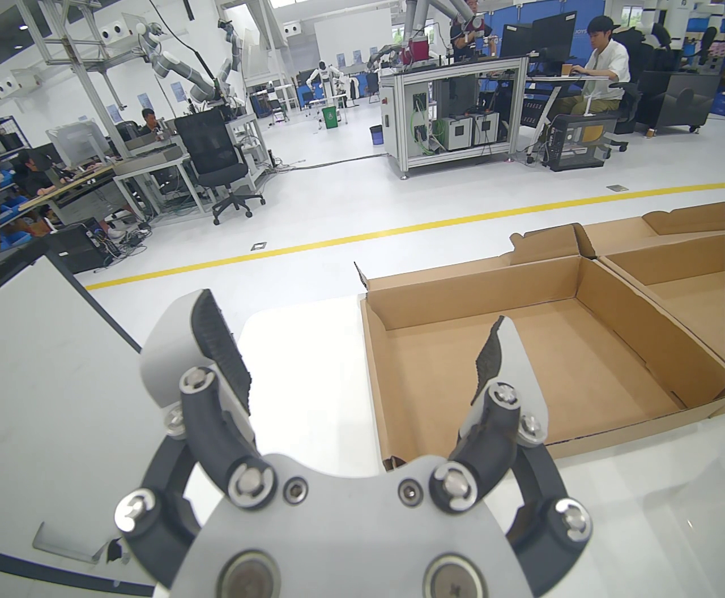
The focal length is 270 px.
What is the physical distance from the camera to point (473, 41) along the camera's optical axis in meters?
2.667

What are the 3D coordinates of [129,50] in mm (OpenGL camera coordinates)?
(-2837, 3189, -3049)

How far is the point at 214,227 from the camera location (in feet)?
9.305

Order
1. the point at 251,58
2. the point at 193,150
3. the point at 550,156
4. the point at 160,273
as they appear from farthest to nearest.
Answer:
the point at 251,58 > the point at 193,150 > the point at 550,156 > the point at 160,273

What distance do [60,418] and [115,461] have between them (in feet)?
0.410

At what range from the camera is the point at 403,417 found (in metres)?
0.279

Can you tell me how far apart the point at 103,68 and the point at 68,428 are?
17.573ft

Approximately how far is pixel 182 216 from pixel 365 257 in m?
2.745

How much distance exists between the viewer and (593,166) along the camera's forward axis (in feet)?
7.977

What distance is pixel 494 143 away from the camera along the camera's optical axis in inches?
111.11

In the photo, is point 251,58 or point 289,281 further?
point 251,58

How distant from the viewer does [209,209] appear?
10.821 feet

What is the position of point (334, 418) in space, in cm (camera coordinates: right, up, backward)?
(-2.3, -14.1, -32.7)

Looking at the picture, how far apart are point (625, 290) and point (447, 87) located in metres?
3.391

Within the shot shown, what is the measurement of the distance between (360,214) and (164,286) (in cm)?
173.9

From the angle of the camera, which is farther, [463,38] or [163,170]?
[163,170]

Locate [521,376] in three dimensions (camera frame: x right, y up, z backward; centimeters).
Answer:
(5.9, -2.6, -9.3)

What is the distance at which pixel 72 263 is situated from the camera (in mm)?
2607

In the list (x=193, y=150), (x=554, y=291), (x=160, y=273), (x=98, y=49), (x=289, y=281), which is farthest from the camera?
(x=98, y=49)

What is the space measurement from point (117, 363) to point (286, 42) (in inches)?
282.86

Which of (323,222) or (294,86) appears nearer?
(323,222)

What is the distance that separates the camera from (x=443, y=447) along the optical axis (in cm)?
26.8

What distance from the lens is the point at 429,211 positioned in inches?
89.29
